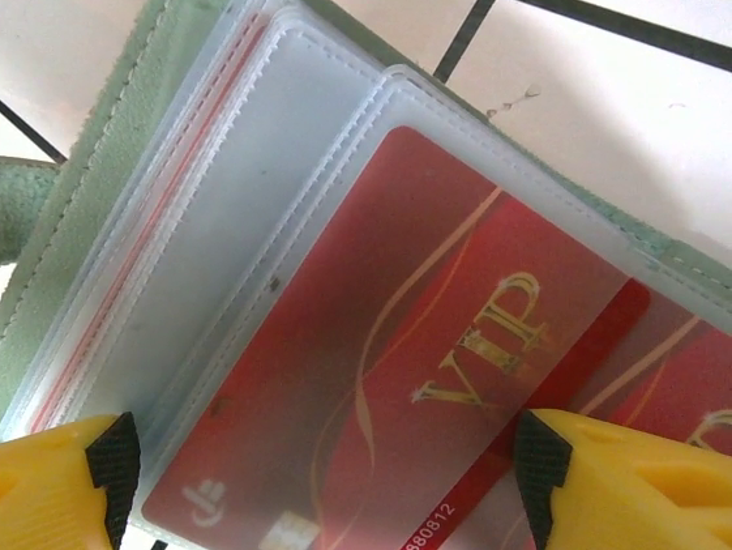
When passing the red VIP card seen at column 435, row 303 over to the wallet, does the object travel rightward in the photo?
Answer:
no
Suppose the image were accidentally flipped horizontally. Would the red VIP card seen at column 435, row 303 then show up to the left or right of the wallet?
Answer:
left
